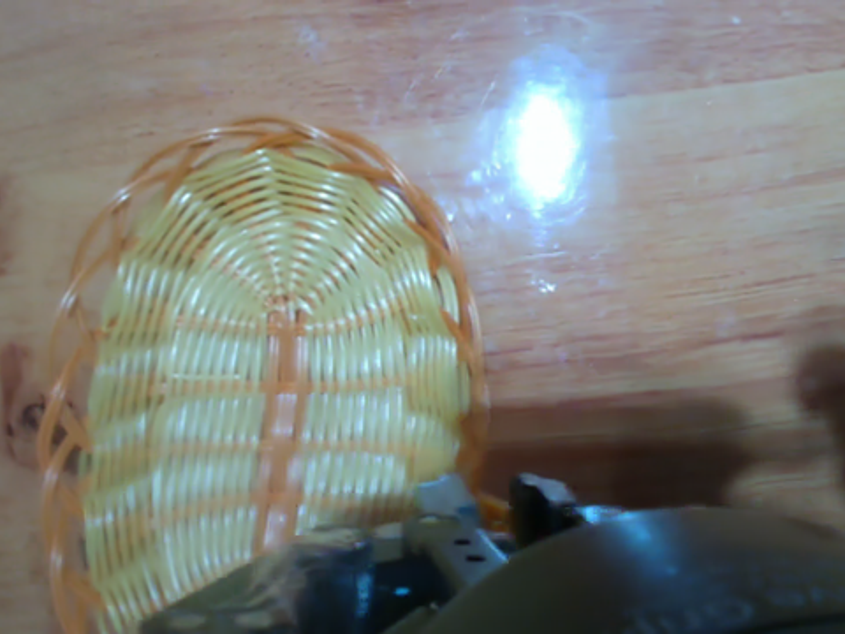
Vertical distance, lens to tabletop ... 28 centimeters
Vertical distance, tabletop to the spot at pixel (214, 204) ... 2 centimeters
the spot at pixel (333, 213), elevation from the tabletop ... 2 centimeters
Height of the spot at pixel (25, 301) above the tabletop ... 0 centimeters
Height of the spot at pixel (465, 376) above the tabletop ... 2 centimeters
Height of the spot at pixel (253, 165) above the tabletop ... 3 centimeters
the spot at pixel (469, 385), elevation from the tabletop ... 2 centimeters
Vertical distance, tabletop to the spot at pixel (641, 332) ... 0 centimeters
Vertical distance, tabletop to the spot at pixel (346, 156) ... 4 centimeters
